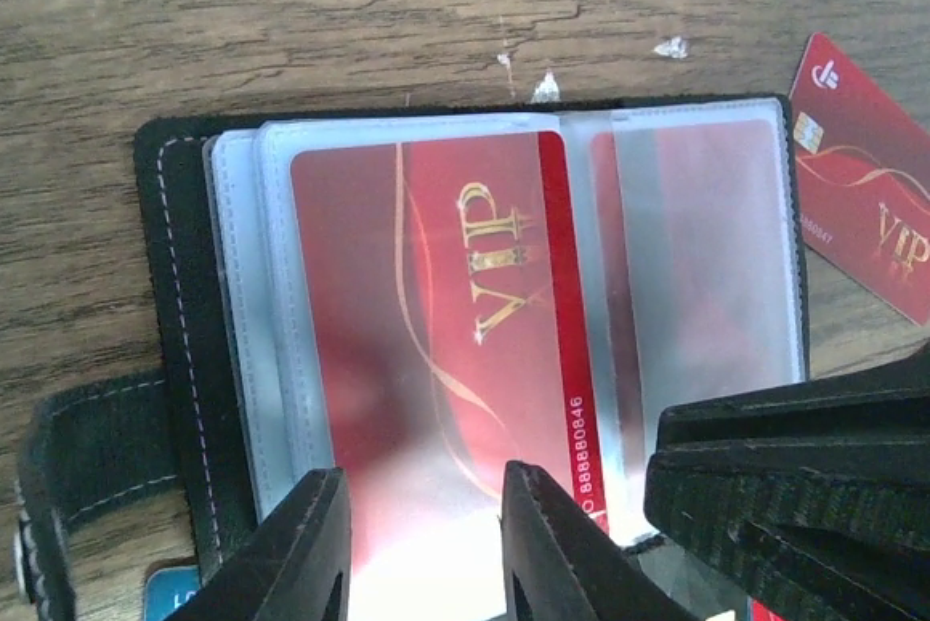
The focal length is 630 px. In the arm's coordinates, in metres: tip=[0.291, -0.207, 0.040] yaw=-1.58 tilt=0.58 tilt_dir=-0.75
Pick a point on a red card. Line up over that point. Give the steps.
Red card: at (860, 150)
Spot straight below the gripper: (389, 472)
Gap right in the picture: about 0.151 m
Gap up in the picture: about 0.068 m
Picture right, in the arm's axes = (cos(yaw), sin(yaw)) = (cos(-1.58), sin(-1.58)) = (-0.009, -1.000)
Picture up, in the arm's axes = (-sin(yaw), cos(yaw)) = (1.000, -0.009)
Move = gap right * picture right + gap up * picture up = 0.151 * (-0.009, -1.000) + 0.068 * (1.000, -0.009) = (0.067, -0.152) m
Target = tip + move = (0.291, -0.207) + (0.067, -0.152) = (0.358, -0.359) m
Length of the move = sqrt(0.067^2 + (-0.152)^2) = 0.166 m
Lined up already (within 0.02 m)? 0.166 >= 0.02, so no
